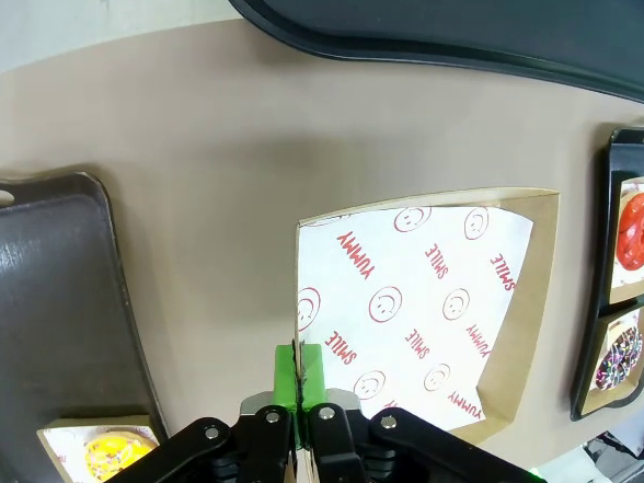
### Quick one: depth of the surface at x=575, y=127?
about 13.9 in

### Which sits further from the lens, the surface at x=33, y=307 or the surface at x=380, y=457?
the surface at x=33, y=307

### In terms of distance from the camera, does the surface at x=338, y=81 exceed the surface at x=543, y=469? Return a boolean.
false

### What's the 3D distance the surface at x=543, y=469 to the surface at x=199, y=309?
about 30.4 in

### Please give distance of the surface at x=380, y=457 from the surface at x=338, y=81.
about 11.1 in

